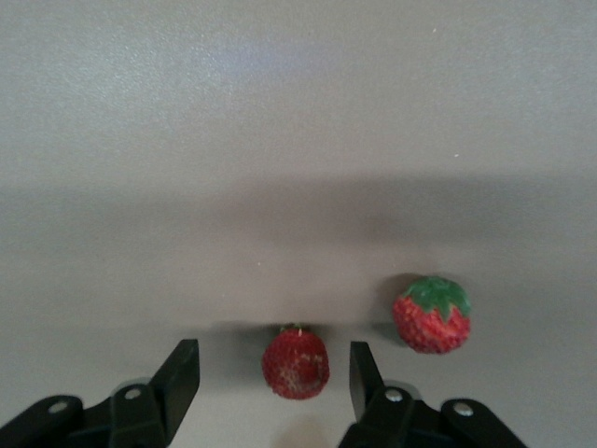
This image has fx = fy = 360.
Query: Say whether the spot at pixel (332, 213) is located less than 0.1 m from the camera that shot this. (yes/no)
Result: No.
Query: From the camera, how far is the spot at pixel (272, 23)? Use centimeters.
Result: 14.3
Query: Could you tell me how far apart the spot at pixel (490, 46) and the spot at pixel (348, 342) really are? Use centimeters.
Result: 14.3
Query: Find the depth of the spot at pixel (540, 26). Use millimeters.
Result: 141
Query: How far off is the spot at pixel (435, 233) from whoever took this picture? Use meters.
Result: 0.162
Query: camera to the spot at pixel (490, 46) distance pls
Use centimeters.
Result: 14.3
